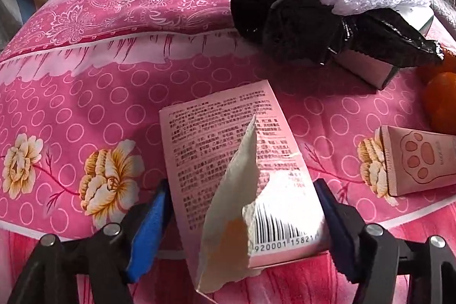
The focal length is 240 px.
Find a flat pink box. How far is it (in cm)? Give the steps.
Pixel: (233, 155)
Edges: (173, 205), (306, 165)
Apparent size = √((306 − 173)² + (205 − 165)²) = 139 px
True size ≈ 6.0 cm
Distance from the camera = focal length × true size / apparent size = 240 × 6.0 / 139 = 10.4 cm
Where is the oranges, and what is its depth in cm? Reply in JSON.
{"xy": [448, 100], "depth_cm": 14.1}
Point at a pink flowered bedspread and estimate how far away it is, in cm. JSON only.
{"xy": [63, 116], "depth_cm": 13.8}
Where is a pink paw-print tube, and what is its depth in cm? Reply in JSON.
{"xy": [430, 159], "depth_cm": 12.4}
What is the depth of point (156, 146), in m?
0.133
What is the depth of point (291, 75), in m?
0.172
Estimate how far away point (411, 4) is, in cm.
14.6
